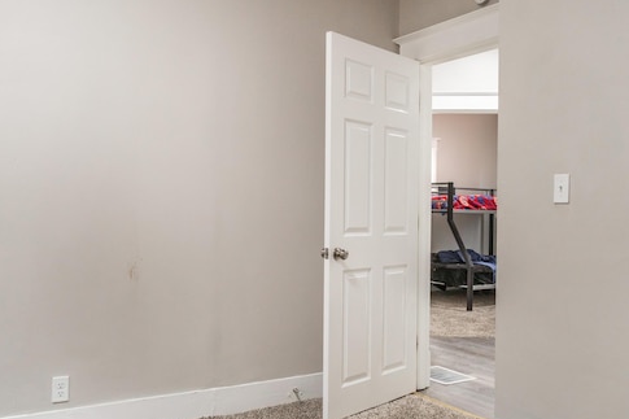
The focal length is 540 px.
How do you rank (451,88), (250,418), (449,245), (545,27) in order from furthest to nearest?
(449,245) → (451,88) → (250,418) → (545,27)

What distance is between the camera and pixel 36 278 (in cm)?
245

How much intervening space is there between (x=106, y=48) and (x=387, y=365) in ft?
7.16

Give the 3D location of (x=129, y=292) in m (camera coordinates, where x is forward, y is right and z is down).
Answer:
(2.64, -0.89, 0.40)

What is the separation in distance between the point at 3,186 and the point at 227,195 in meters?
1.01

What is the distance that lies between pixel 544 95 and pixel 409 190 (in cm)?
115

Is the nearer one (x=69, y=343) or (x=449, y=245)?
(x=69, y=343)

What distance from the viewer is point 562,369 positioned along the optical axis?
2.06 m

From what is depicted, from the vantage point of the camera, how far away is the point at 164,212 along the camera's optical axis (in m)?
2.73

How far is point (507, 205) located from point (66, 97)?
2.02 meters

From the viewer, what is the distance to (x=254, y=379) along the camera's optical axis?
2962 mm

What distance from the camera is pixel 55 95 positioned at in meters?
2.50

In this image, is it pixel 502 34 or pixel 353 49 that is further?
pixel 353 49

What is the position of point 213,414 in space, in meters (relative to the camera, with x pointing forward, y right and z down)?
(2.82, -0.53, 1.07)

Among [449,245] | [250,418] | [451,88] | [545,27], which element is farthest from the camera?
[449,245]

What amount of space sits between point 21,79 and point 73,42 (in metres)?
0.28

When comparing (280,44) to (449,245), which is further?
(449,245)

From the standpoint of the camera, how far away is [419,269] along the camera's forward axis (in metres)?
3.30

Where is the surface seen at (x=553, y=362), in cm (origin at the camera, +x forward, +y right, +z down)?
(209, 95, 61)

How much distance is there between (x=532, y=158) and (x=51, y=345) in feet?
7.36

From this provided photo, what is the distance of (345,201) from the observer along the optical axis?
2.81 meters

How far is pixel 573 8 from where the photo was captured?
208cm

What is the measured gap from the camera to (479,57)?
20.5 feet
